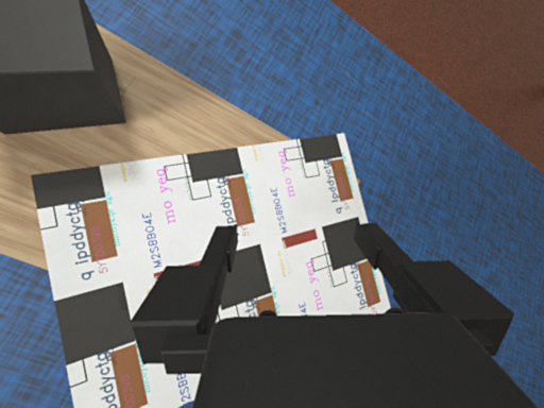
the box near [54, 68] distance from lens - 13.9 centimeters
nearest to cam (pixel [406, 185]|pixel [446, 74]) - Pixel [406, 185]
pixel [517, 272]-pixel [541, 80] closer to camera - Pixel [517, 272]
pixel [521, 18] distance from lens - 170.8 centimeters
viewer distance to pixel [533, 94] - 163.3 centimeters
